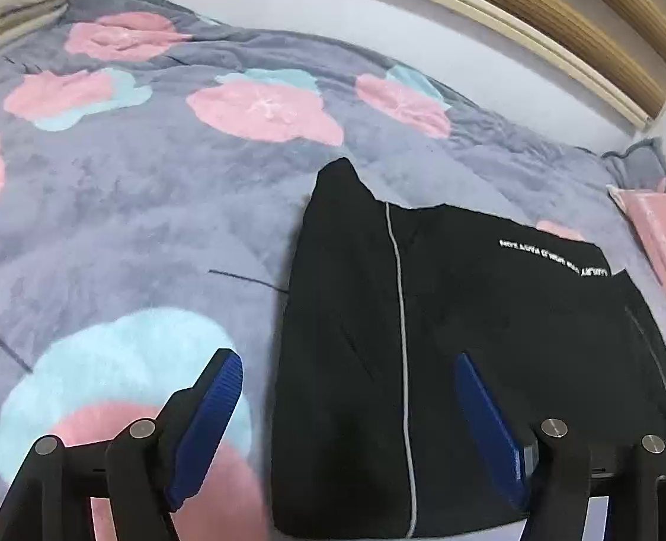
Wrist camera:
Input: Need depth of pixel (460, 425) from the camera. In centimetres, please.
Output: 20.9 cm
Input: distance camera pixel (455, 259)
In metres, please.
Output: 0.302 m
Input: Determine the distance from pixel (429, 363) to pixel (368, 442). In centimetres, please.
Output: 7.0 cm
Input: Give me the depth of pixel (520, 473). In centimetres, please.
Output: 6.3 cm
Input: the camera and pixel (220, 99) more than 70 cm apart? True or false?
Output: False
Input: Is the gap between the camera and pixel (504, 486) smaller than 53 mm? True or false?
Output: False
